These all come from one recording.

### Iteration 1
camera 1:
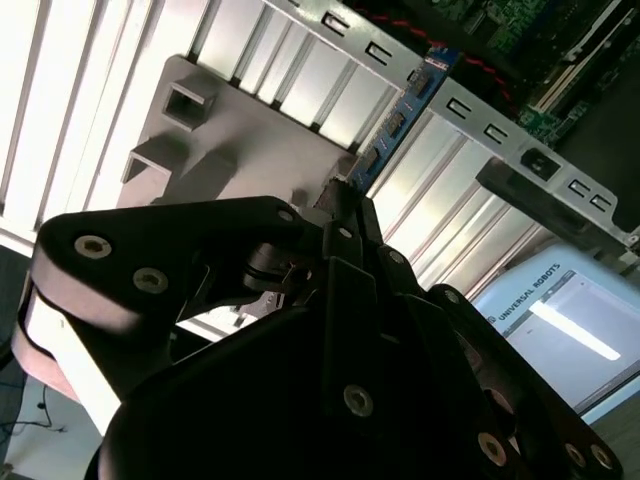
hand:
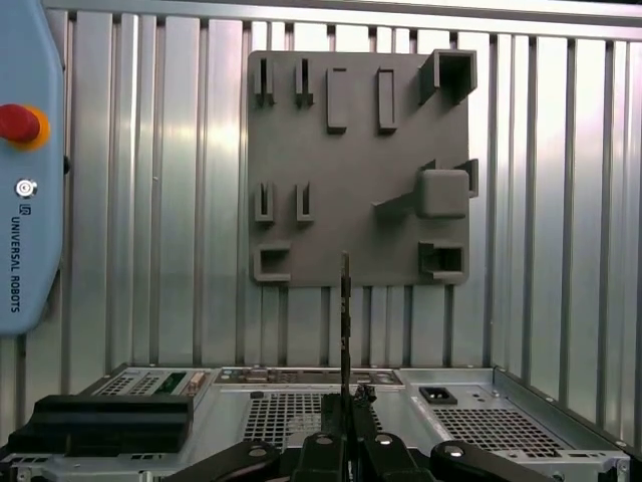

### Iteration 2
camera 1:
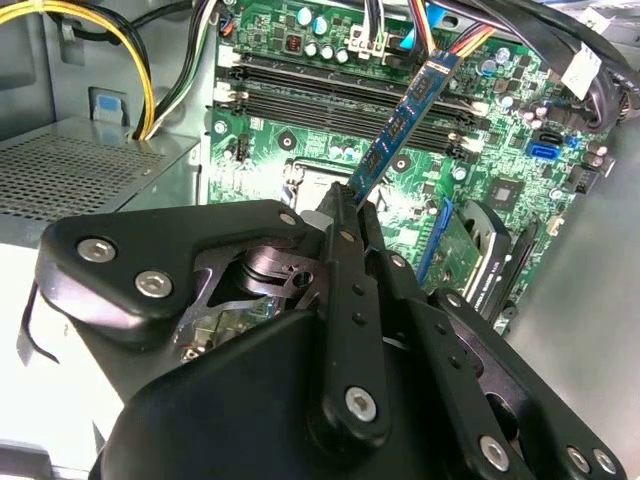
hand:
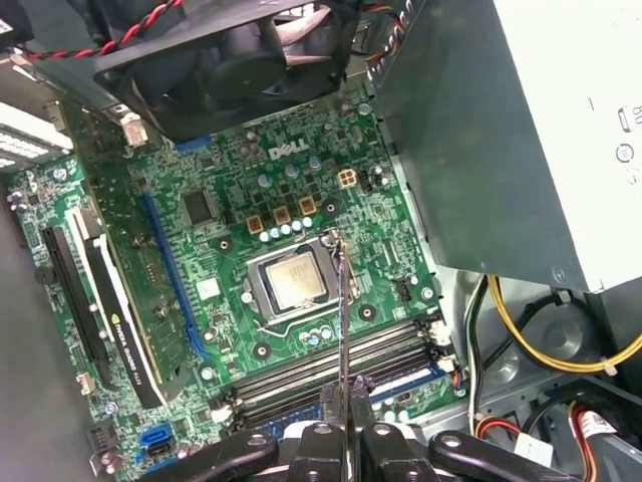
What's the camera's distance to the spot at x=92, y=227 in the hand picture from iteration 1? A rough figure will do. 36 cm
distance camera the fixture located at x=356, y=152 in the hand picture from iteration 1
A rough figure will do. 37 cm
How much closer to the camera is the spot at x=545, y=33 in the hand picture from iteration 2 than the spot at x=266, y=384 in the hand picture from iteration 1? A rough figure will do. 19 cm
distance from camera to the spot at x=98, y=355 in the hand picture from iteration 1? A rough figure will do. 36 cm
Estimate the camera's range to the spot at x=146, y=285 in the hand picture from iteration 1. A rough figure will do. 36 cm
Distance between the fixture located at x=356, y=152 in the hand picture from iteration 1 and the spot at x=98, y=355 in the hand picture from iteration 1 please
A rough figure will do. 30 cm
